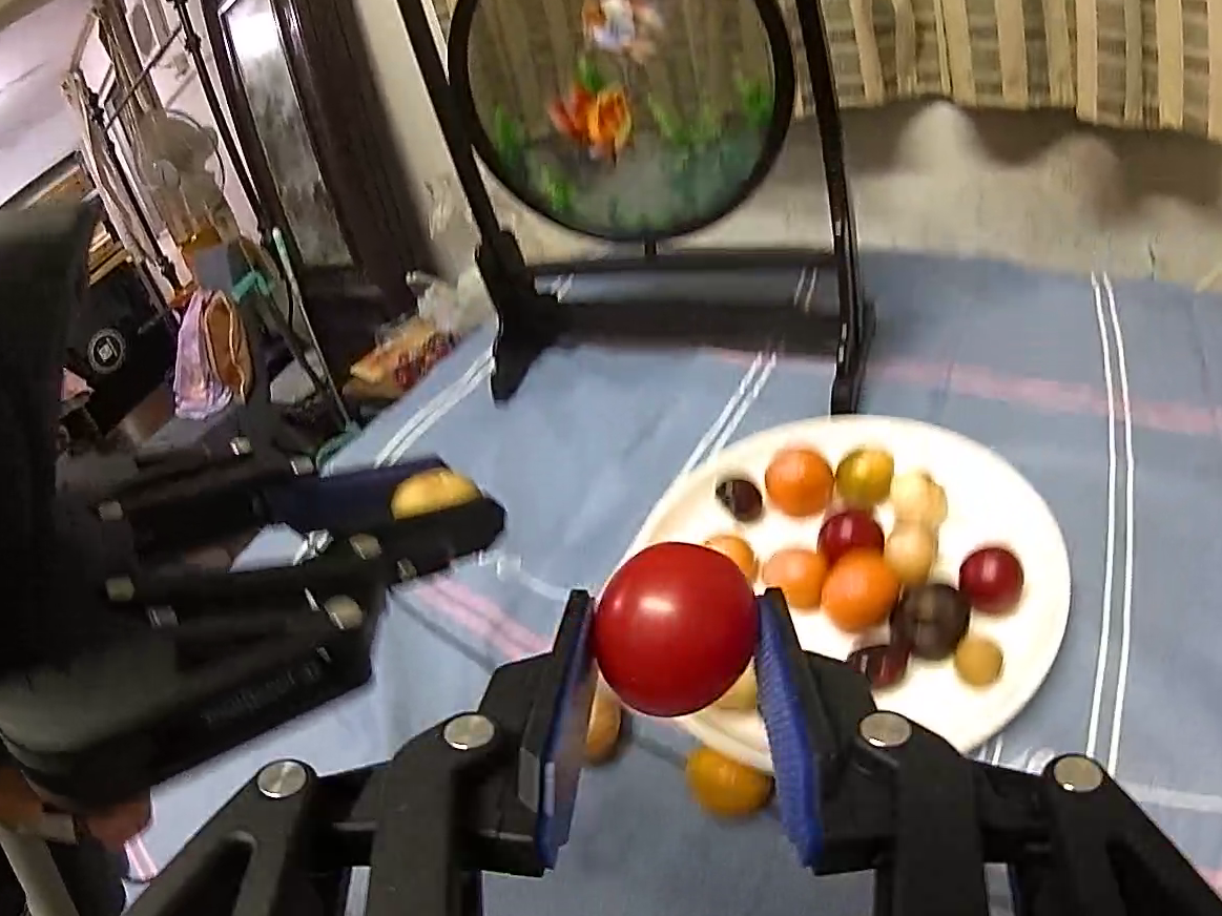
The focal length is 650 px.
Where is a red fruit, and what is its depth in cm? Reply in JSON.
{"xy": [676, 625], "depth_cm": 10.2}
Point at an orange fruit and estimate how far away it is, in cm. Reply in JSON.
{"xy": [729, 779], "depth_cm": 27.9}
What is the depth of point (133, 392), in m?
3.147
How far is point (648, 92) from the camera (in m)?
0.443
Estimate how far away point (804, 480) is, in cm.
40.1
